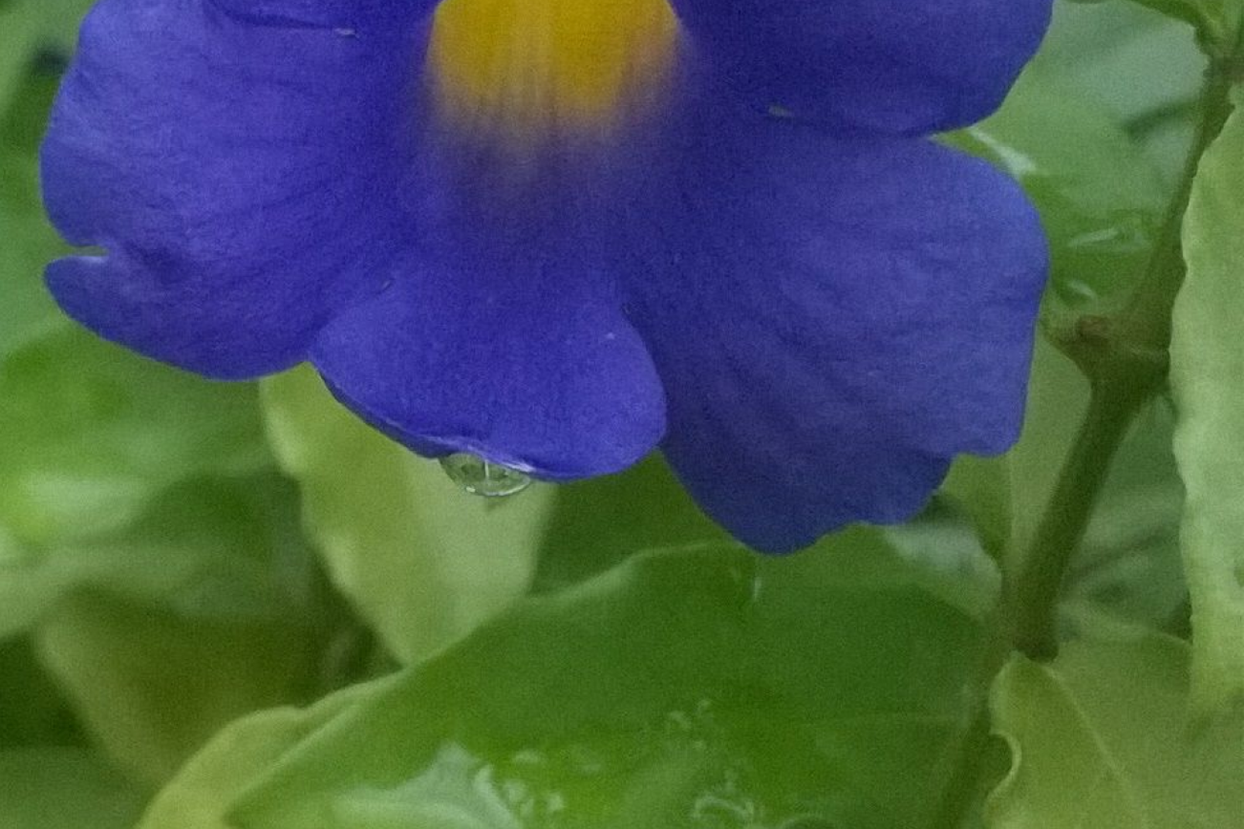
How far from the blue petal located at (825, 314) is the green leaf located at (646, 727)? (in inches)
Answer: around 1.2 in
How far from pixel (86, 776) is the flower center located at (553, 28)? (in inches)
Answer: around 2.7 in
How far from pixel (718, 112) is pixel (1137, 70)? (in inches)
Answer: around 2.0 in
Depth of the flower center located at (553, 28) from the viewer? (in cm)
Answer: around 13.4 cm
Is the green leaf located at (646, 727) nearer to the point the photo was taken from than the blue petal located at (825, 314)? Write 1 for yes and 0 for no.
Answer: 0
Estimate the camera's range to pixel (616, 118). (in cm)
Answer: around 13.1 cm
